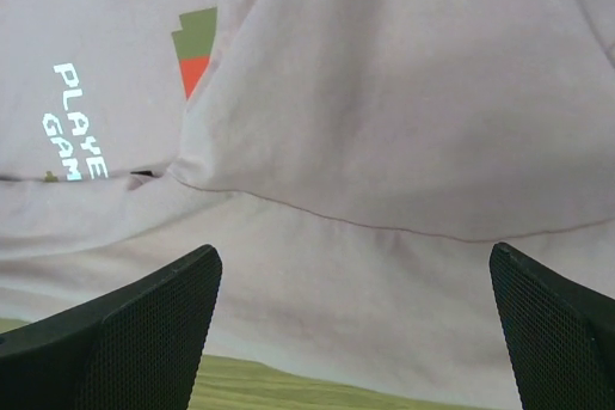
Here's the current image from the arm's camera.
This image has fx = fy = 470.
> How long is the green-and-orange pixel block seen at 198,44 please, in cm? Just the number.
3.8
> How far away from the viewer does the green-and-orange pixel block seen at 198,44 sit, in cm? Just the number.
22.3
